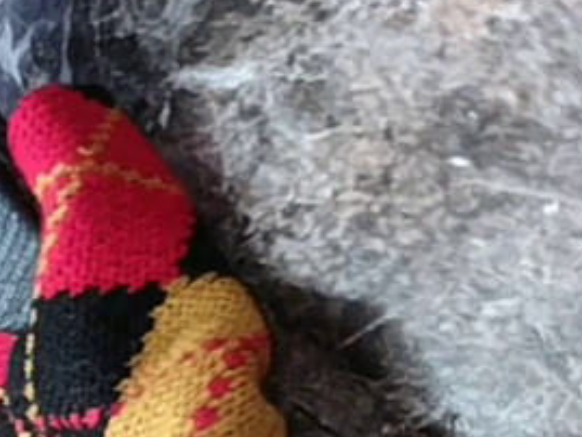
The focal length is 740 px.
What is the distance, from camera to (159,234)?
9.4cm

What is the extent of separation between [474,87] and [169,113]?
0.168 feet

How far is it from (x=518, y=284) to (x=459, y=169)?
0.046ft

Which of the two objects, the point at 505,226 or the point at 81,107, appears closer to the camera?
the point at 505,226

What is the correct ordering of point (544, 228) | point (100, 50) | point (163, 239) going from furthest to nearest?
1. point (100, 50)
2. point (163, 239)
3. point (544, 228)

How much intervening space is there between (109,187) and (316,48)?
0.106ft

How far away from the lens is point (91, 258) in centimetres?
8.9

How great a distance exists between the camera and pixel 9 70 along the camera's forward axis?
0.486ft

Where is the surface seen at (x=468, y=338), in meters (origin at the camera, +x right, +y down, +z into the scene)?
(0.019, 0.013, 0.077)

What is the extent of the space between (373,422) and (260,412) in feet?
0.046

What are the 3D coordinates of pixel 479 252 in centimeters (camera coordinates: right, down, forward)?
(2.0, 0.4, 7.7)

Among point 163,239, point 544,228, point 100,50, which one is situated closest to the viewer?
point 544,228

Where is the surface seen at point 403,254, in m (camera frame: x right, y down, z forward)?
(0.013, 0.004, 0.083)

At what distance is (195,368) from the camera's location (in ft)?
0.274

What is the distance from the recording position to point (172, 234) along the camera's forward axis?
0.313 ft

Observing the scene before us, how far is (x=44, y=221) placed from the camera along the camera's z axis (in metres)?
0.095

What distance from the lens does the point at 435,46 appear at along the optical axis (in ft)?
0.268

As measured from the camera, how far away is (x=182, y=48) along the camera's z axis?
0.110 metres

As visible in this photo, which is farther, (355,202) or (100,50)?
(100,50)

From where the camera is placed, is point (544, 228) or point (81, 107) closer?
point (544, 228)

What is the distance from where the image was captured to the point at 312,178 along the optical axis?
0.304 feet

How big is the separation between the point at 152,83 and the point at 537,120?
64 millimetres
